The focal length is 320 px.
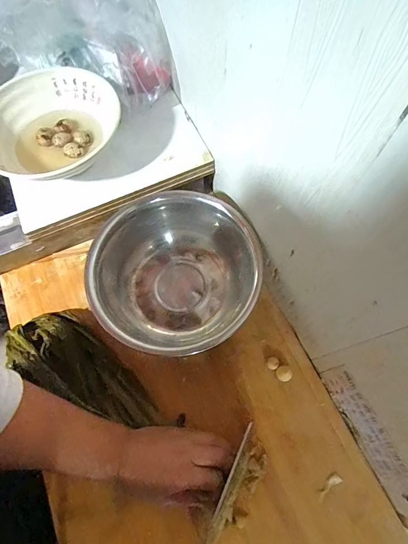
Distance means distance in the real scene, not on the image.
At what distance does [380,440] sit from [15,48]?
715 millimetres

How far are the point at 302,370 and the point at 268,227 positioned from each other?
0.211 meters

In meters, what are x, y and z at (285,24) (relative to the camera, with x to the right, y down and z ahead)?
(0.111, -0.336, 0.434)

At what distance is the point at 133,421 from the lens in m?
0.430

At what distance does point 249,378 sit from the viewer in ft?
1.492

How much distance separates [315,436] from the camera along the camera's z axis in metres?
0.421

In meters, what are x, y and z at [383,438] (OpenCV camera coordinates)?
(0.192, 0.178, 0.342)

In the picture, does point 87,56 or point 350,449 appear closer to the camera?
point 350,449

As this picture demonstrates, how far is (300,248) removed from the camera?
1.144 feet

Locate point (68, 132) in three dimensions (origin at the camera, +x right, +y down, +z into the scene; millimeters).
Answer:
(-206, -211, 484)

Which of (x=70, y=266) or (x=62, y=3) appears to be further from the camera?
(x=70, y=266)

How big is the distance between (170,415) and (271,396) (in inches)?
5.52

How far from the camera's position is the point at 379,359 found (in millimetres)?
287

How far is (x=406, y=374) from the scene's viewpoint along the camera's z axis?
254 millimetres

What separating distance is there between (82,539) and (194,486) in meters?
0.174

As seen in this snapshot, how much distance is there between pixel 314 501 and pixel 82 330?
14.81 inches

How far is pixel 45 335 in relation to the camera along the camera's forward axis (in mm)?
451

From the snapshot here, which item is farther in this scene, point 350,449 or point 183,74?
point 183,74

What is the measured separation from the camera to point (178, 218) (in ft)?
1.642

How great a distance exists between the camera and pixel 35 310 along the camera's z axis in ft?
1.695

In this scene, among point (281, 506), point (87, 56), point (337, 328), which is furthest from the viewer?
point (87, 56)

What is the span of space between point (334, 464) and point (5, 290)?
0.547m

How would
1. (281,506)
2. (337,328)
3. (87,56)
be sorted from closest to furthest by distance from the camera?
1. (337,328)
2. (281,506)
3. (87,56)
